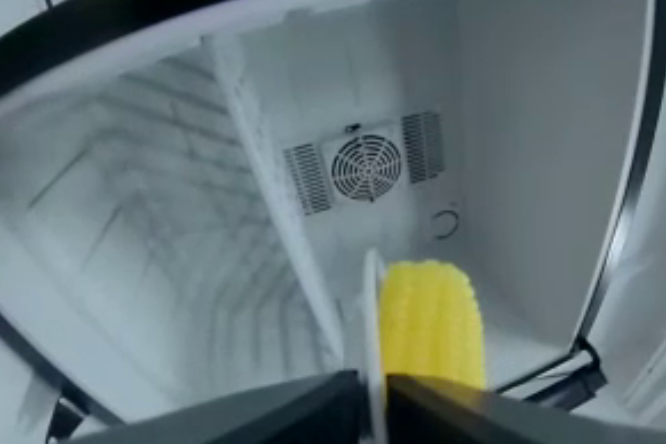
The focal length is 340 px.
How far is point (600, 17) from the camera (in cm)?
18.1
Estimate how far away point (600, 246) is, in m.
0.25
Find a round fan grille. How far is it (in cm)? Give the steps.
Position in the image: (367, 168)
Endpoints: (341, 192), (391, 142)
Size in the image = √((391 - 341)² + (192 - 142)²) = 71 px
Real size ≈ 8.1 cm
Depth = focal length · real size / size in the image = 340 · 8.1 / 71 = 38.8 cm
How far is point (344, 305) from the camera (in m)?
0.45
